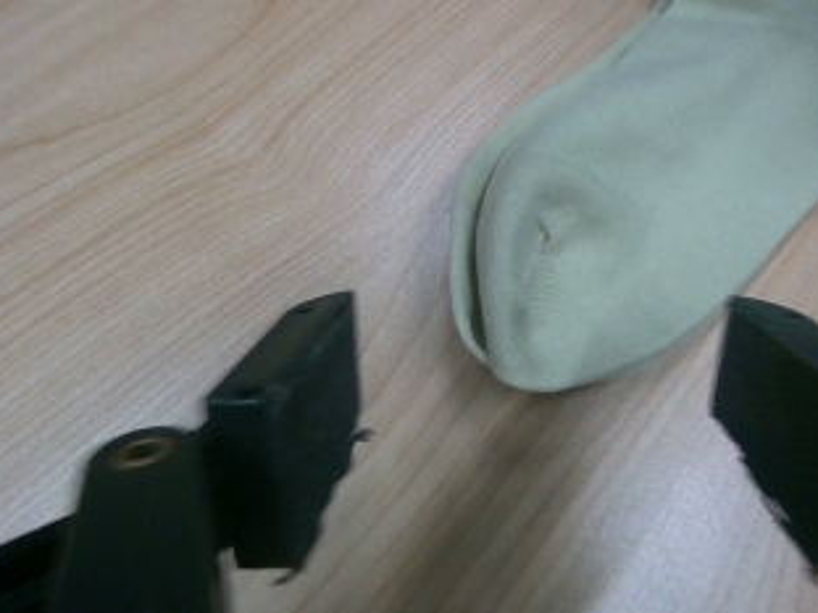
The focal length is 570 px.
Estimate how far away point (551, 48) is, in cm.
18.0
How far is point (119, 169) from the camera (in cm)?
14.8
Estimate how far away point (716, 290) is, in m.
0.151
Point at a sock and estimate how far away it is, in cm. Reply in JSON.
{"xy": [635, 196], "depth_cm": 15.1}
